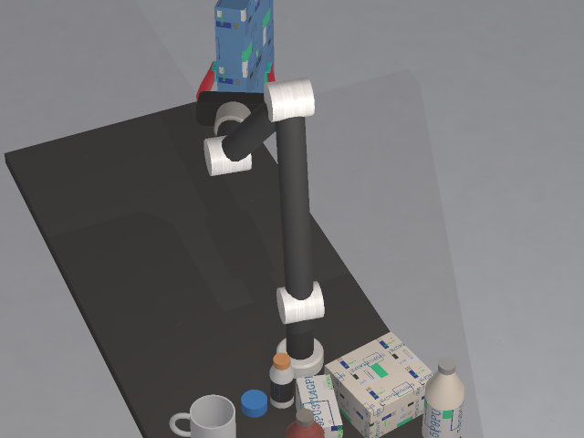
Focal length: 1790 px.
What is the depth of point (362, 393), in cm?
310.0
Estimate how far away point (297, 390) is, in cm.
312.4
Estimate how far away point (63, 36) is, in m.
5.092
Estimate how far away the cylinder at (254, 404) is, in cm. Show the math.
Real size ≈ 5.0 cm
Edge pixels: (254, 390), (254, 417)
Size in pixels = 417 − 390 = 27 px
Distance = focal length × real size ÷ size in pixels = 1790 × 5.0 ÷ 27 = 331.5 cm
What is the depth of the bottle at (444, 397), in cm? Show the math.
Real size ≈ 6.4 cm
Edge pixels: (424, 396), (462, 399)
Size in pixels = √((462 − 424)² + (399 − 396)²) = 38 px
Distance = focal length × real size ÷ size in pixels = 1790 × 6.4 ÷ 38 = 301.5 cm
